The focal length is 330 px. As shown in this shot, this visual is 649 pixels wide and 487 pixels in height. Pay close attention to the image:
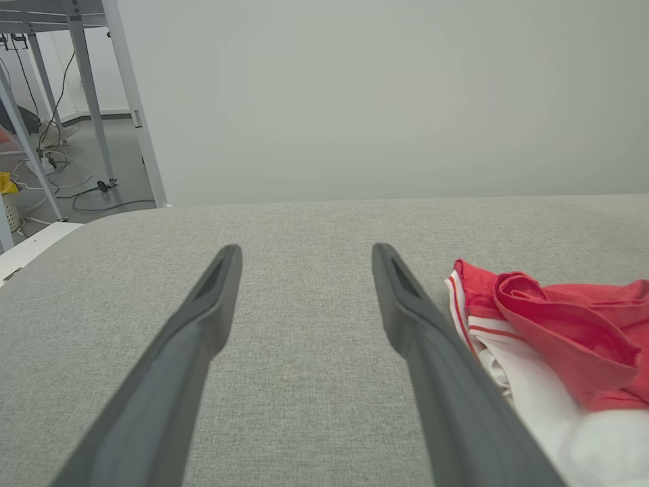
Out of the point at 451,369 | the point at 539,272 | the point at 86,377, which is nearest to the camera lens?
the point at 451,369

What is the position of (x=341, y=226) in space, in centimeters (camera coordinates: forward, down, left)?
(41.1, -2.2, -2.0)

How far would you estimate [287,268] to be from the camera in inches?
13.23

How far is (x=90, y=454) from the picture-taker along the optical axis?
0.154 ft

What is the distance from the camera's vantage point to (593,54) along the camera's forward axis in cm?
59.2

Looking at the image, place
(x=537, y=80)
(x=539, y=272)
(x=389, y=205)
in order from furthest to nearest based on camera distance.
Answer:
(x=537, y=80)
(x=389, y=205)
(x=539, y=272)

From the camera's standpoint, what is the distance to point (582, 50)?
0.589 metres

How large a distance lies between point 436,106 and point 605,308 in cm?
52.1

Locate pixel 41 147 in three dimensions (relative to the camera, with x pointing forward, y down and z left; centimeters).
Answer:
(183.8, -60.0, 177.1)

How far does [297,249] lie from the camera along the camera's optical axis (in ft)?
1.201

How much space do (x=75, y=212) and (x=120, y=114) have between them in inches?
62.14

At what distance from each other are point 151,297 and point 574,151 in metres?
0.813

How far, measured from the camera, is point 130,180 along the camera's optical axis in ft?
5.083

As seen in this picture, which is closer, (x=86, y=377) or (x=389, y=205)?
(x=86, y=377)

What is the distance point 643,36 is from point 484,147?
0.307 meters

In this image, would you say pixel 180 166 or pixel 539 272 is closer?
pixel 539 272

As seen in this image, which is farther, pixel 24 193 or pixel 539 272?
pixel 24 193

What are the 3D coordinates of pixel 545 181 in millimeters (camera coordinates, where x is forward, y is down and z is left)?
(730, -132, -469)

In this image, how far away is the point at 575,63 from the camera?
600 millimetres

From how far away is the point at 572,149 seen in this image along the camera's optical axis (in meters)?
0.691

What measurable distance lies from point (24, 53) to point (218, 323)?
3.105m

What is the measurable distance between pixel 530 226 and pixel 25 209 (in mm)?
1794

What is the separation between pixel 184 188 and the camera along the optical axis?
2.404ft
